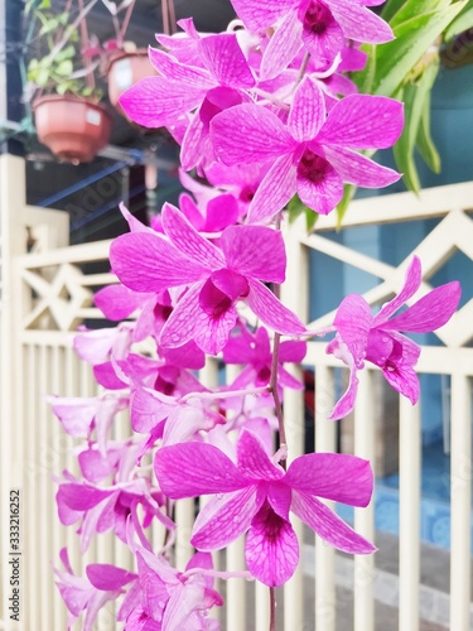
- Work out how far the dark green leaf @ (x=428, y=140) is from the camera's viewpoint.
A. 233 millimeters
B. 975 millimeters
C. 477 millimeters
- C.
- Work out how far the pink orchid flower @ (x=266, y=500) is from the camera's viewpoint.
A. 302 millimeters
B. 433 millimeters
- A.
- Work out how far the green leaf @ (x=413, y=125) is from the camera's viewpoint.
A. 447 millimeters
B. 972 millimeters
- A.
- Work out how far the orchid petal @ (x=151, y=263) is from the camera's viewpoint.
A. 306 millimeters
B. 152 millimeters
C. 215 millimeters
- A.
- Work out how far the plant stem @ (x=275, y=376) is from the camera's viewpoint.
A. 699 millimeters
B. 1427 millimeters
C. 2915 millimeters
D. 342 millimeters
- D.
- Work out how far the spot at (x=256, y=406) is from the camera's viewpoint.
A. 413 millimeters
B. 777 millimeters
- A.
